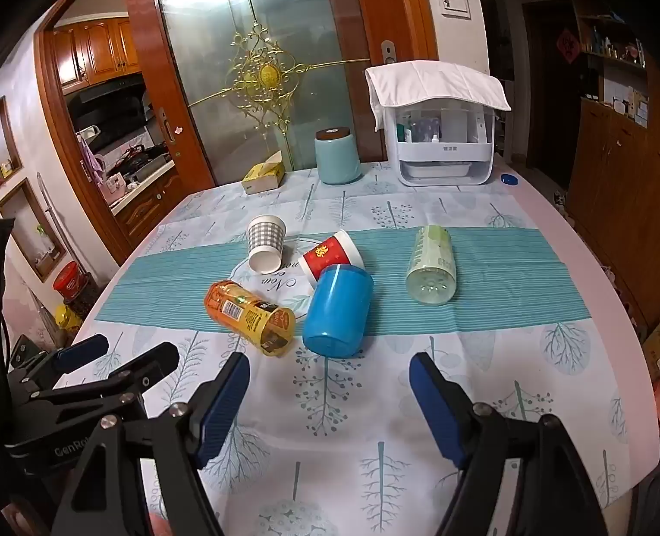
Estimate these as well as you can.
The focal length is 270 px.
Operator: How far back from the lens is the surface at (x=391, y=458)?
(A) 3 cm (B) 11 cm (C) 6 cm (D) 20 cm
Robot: D
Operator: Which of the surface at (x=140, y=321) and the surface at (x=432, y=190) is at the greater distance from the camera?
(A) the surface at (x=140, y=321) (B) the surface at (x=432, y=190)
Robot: B
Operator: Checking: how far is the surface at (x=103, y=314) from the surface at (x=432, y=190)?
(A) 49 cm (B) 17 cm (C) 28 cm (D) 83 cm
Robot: D
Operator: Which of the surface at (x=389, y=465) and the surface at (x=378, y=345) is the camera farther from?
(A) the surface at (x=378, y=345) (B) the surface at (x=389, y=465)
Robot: A
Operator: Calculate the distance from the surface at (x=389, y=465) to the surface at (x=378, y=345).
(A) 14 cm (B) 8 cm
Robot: A
